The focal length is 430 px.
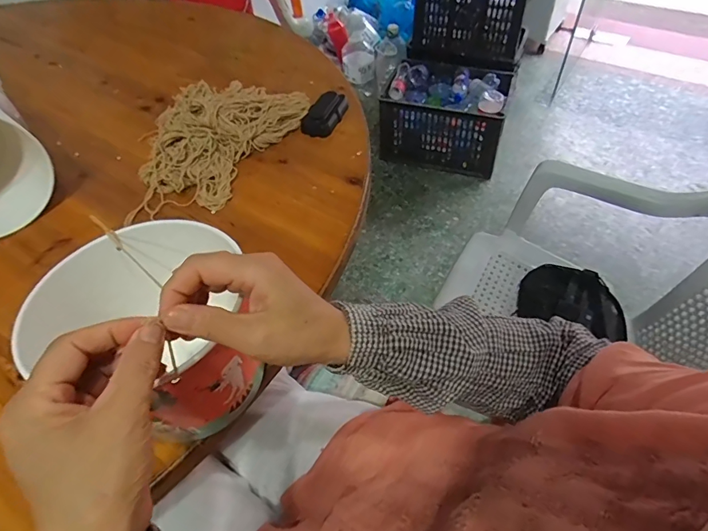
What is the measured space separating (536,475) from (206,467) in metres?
0.445

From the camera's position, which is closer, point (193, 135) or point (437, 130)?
point (193, 135)

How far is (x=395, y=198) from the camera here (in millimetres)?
1691

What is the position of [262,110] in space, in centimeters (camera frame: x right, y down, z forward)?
(-14.1, -24.2, 67.8)

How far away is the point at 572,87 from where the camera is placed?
2102 millimetres

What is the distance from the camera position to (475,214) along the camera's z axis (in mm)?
1588

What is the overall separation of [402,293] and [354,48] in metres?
1.254

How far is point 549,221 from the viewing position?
1.575 m

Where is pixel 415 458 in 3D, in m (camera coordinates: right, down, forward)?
(0.066, 0.206, 0.451)

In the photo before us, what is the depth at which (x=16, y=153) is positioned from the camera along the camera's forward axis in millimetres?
632

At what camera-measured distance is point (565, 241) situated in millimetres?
1479

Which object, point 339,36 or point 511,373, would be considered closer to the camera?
point 511,373

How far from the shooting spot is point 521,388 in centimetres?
35.1

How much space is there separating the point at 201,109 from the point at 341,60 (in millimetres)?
1633

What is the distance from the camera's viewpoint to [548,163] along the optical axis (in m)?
0.831

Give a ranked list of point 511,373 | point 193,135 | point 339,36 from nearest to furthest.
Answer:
point 511,373 < point 193,135 < point 339,36

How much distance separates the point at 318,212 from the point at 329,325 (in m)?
0.306

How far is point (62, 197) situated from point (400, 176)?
1.286 meters

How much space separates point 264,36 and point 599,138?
5.291 feet

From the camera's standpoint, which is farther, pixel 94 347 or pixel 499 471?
pixel 499 471

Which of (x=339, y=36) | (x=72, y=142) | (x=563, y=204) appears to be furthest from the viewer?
(x=339, y=36)

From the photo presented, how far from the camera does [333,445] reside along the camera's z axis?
0.513 metres

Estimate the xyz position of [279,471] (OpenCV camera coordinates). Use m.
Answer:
(-0.094, 0.262, 0.549)
